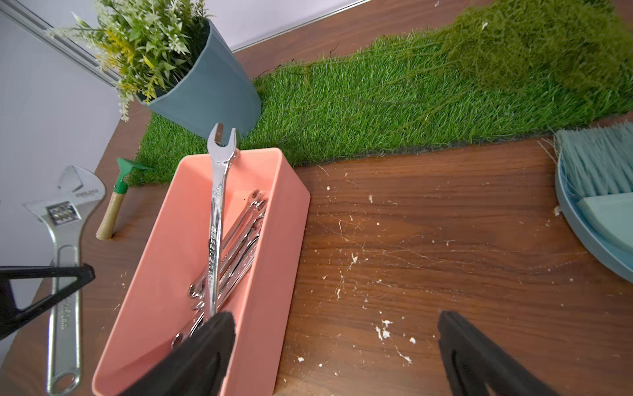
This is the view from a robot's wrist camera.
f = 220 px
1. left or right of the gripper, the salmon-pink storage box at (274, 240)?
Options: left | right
left
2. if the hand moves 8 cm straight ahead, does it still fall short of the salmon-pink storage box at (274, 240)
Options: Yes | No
Yes
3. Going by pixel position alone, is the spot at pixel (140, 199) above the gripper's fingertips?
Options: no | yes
yes
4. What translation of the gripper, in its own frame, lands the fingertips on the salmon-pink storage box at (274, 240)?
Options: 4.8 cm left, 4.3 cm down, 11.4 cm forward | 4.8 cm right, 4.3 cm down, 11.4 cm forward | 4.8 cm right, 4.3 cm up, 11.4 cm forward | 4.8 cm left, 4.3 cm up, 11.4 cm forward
4.8 cm left, 4.3 cm down, 11.4 cm forward
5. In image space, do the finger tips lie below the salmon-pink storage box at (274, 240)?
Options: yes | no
yes
